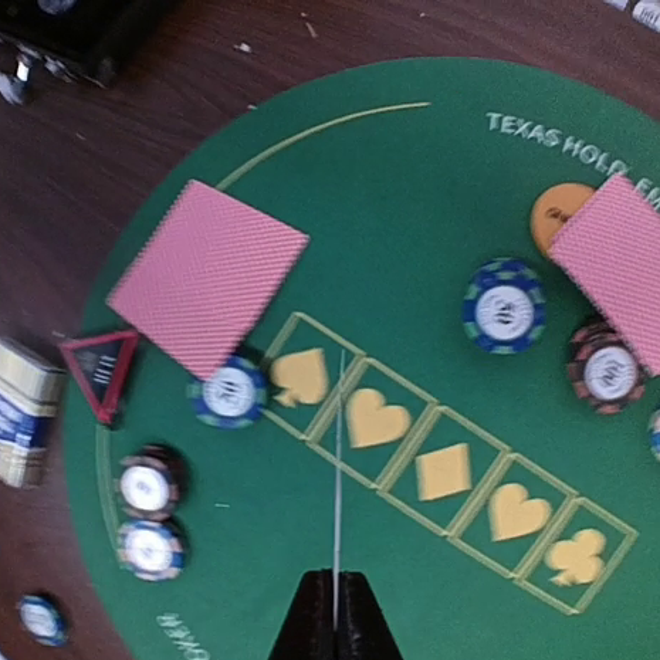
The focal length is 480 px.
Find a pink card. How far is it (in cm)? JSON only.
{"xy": [200, 284], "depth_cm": 26.8}
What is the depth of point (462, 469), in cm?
23.3
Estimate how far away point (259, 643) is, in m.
0.244
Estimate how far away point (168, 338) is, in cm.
26.3
